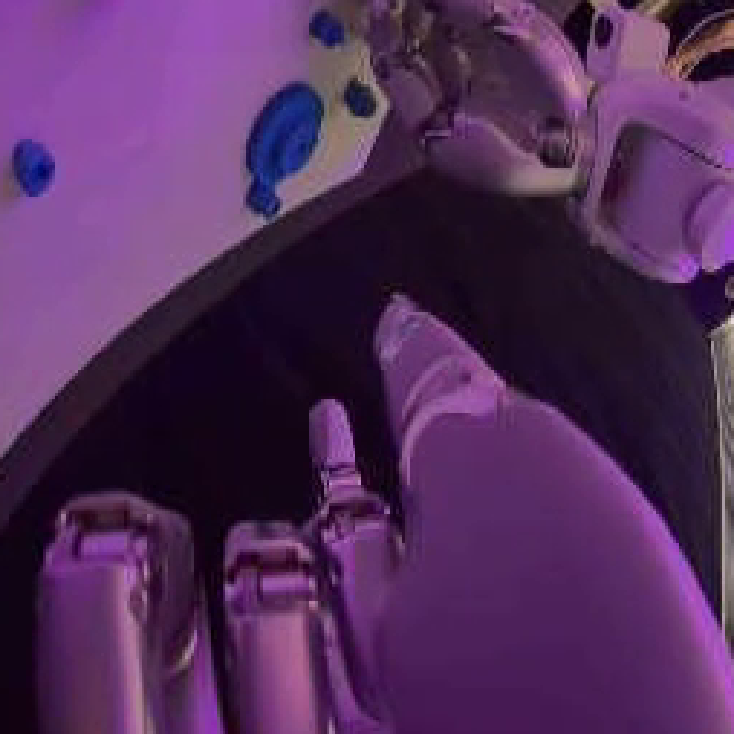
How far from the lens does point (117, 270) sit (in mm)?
206

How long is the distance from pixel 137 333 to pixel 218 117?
0.15m

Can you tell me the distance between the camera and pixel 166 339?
317mm

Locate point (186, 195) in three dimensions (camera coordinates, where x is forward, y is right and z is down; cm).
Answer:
(22.3, -10.9, -8.6)

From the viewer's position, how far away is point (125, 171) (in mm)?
171

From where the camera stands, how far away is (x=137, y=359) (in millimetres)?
291

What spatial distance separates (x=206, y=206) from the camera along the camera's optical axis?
0.25 metres

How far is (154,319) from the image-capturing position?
0.29 meters

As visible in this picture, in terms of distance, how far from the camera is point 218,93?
19.2cm

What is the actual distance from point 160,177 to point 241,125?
0.06m

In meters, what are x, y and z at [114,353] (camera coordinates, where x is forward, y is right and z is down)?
(0.262, -0.186, -0.016)

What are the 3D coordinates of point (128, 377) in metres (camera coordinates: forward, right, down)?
(0.290, -0.192, -0.002)

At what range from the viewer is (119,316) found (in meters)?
0.23

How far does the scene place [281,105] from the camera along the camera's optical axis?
22.9 centimetres

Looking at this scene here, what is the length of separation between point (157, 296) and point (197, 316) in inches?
3.53

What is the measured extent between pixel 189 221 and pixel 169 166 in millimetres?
47

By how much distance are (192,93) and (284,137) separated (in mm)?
76

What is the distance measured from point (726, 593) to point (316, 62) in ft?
5.77
